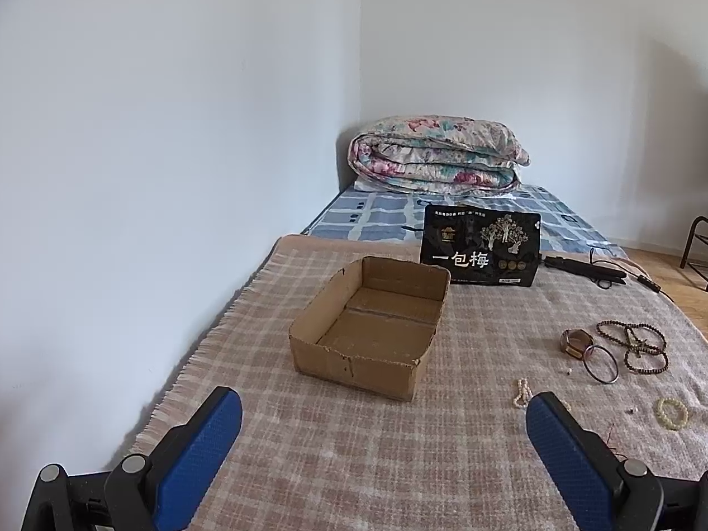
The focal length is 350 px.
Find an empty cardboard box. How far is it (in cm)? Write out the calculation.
Pixel: (373, 321)
Endpoints: (309, 303), (433, 338)
Apparent size = √((433 − 309)² + (338 − 303)²) = 129 px
Physical size ≈ 18.6 cm
Depth = focal length × physical size / apparent size = 350 × 18.6 / 129 = 50.5 cm
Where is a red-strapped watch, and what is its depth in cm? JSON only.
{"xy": [575, 342], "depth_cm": 48.1}
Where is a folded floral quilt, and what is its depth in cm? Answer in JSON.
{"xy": [437, 156], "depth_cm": 129.4}
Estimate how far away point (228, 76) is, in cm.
47.1
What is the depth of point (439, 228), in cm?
62.5
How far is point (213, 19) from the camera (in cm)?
37.3
